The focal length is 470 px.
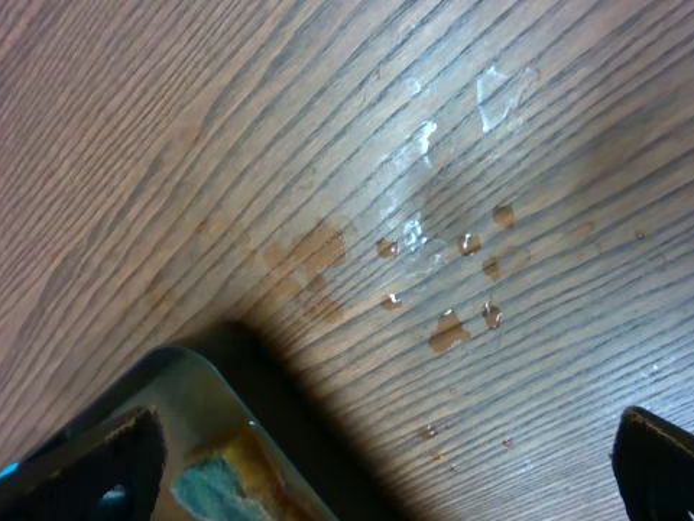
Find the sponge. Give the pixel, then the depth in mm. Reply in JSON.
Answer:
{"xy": [226, 485], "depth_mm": 253}

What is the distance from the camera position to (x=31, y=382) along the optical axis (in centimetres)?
32.9

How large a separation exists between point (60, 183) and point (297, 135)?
0.146m

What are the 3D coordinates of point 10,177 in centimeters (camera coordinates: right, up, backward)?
(-18.8, 4.7, -27.9)

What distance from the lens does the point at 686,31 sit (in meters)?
0.150

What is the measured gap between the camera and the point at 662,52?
0.154 m

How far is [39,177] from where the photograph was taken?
0.272 meters

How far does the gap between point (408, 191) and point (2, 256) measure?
0.257 meters

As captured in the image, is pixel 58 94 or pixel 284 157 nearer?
pixel 284 157

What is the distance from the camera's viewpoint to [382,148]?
0.199m

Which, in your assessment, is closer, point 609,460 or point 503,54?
point 503,54

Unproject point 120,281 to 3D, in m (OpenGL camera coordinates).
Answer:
(-0.126, -0.012, -0.274)

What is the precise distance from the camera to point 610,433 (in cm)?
20.1

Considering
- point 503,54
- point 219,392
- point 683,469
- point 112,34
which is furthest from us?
point 219,392

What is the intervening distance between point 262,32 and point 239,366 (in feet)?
0.491

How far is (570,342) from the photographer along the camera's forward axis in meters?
0.195

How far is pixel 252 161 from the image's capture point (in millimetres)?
223
